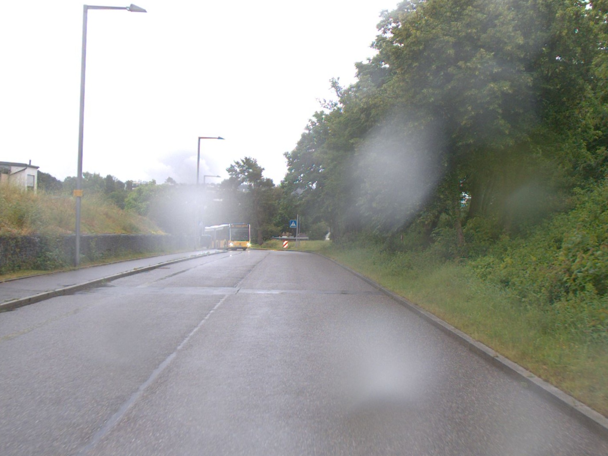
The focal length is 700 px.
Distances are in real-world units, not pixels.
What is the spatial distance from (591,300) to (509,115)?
10800mm

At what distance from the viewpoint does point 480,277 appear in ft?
48.0

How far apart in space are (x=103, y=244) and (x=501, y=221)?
50.1ft

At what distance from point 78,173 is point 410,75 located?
36.6 ft

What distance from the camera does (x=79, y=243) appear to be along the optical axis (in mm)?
22952

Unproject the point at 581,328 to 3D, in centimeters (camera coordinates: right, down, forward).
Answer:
(336, 116, 838)

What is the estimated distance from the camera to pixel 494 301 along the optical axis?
11685 mm

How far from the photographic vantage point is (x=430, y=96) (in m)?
19.2

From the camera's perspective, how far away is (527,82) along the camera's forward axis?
19594mm

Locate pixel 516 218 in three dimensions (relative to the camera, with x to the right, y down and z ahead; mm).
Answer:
(6742, -298, 21988)

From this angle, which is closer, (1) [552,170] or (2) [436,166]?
(2) [436,166]

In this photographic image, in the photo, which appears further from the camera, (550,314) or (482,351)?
(550,314)

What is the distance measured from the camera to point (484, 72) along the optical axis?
1817cm

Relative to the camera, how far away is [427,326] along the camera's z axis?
10616 mm

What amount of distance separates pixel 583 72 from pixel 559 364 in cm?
1399

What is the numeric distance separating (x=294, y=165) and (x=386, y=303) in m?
49.4

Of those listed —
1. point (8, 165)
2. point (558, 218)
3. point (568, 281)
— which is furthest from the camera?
point (8, 165)

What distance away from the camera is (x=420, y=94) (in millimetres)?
19292

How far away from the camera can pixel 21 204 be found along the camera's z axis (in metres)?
21.9

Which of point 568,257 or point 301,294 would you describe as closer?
point 568,257

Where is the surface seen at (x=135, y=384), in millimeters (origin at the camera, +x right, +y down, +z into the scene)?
(-1567, 1389, 6522)

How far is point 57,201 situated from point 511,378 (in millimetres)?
22943

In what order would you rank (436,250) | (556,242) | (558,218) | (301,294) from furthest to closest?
(436,250) → (558,218) → (301,294) → (556,242)
